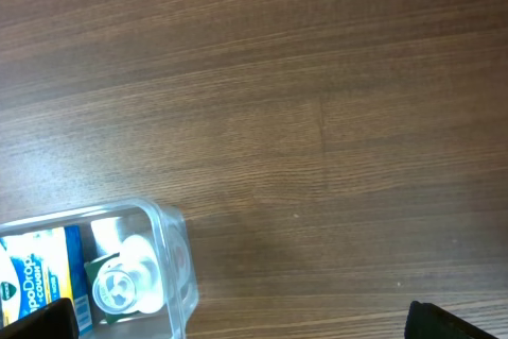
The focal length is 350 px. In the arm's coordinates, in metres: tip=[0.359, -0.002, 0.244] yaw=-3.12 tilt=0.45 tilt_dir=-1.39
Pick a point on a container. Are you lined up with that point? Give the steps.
Container: pixel (145, 287)
Spot straight below the gripper: (271, 229)
Offset right in the picture: about -0.118 m
Offset up in the picture: about -0.054 m
Picture right, in the arm's axes = (cos(yaw), sin(yaw)) = (cos(-3.12), sin(-3.12)) = (-1.000, -0.022)
Picture up, in the arm's axes = (-sin(yaw), cos(yaw)) = (0.022, -1.000)
Move = offset right * picture right + offset up * picture up = -0.118 * (-1.000, -0.022) + (-0.054) * (0.022, -1.000) = (0.117, 0.057) m
Goal = tip + move = (0.359, -0.002) + (0.117, 0.057) = (0.476, 0.055) m
Length of the move = sqrt(0.117^2 + 0.057^2) = 0.130 m
Lined up (within 0.02 m)? 0.130 >= 0.02, so no
